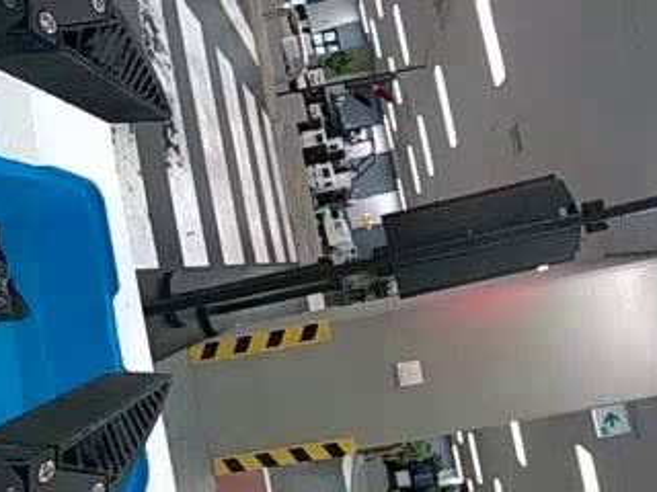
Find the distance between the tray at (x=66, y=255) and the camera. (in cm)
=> approximately 45.5cm
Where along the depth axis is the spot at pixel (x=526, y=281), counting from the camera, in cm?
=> approximately 241.1cm
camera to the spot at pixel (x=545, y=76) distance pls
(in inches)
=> approximately 138.6in
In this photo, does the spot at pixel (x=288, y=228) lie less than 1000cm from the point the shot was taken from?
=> yes
